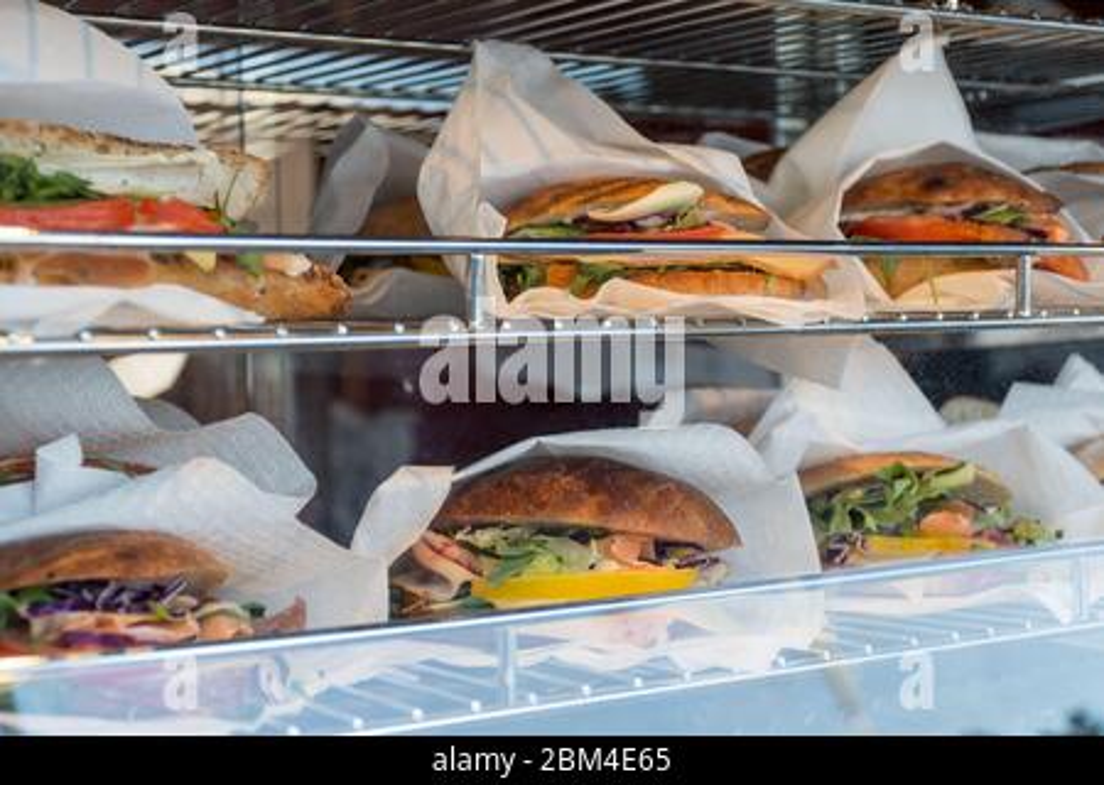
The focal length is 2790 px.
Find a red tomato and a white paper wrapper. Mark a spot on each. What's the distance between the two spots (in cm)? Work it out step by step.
Red tomato: at (666, 234), depth ≈ 121.4 cm
White paper wrapper: at (648, 631), depth ≈ 111.6 cm
Offset in the image plane ≈ 16.5 cm
Depth offset = 121.4 - 111.6 = 9.8 cm
Total distance = sqrt(offset in the image plane^2 + depth offset^2) = sqrt(16.5^2 + 9.8^2) = 19.2 cm
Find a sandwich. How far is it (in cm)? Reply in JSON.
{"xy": [563, 538], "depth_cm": 119.5}
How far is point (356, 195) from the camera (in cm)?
133.3
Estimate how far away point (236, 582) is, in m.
1.13
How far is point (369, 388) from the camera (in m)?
1.45
